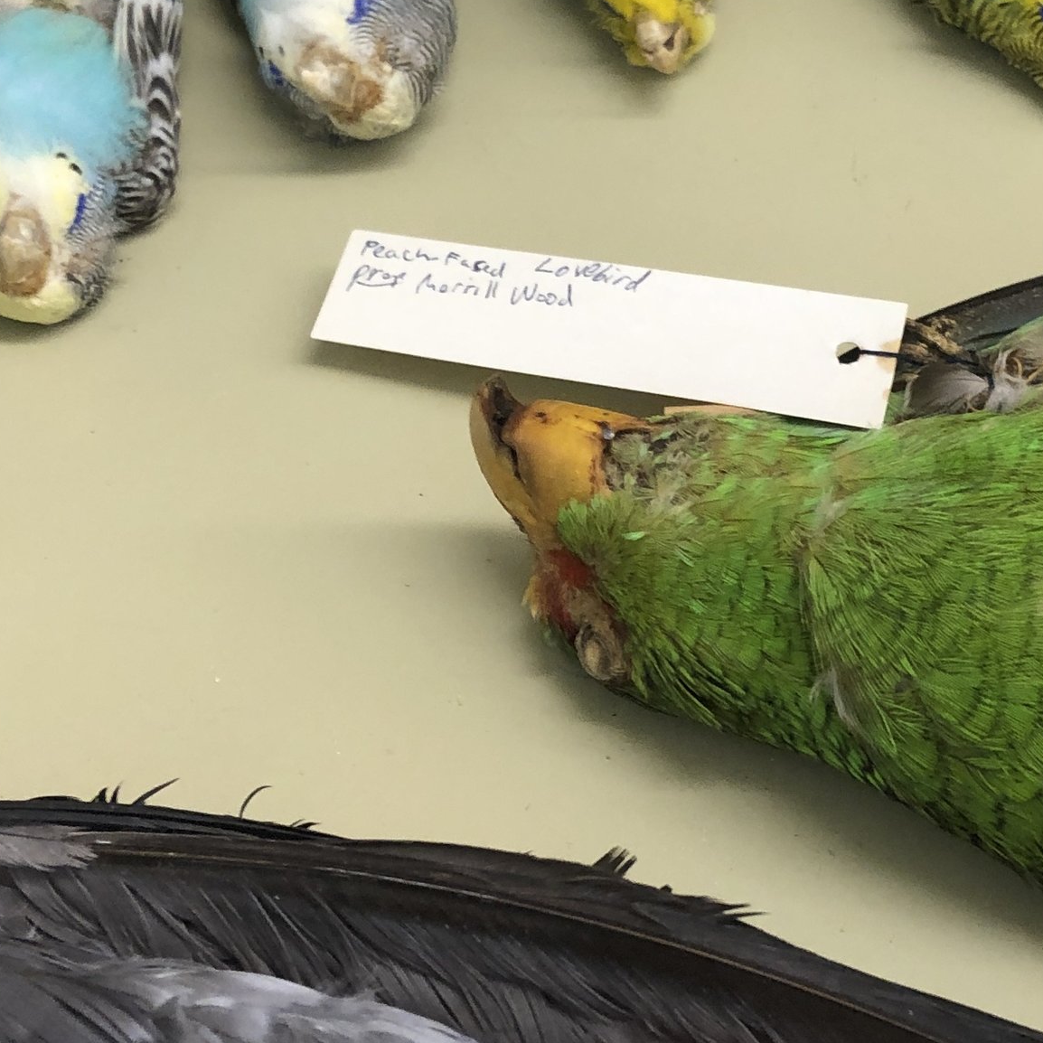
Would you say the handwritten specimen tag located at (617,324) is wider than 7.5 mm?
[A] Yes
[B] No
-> A
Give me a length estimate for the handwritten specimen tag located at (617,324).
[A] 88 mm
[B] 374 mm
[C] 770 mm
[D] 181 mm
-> A
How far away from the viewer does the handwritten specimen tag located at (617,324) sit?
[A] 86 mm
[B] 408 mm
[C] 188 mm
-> B
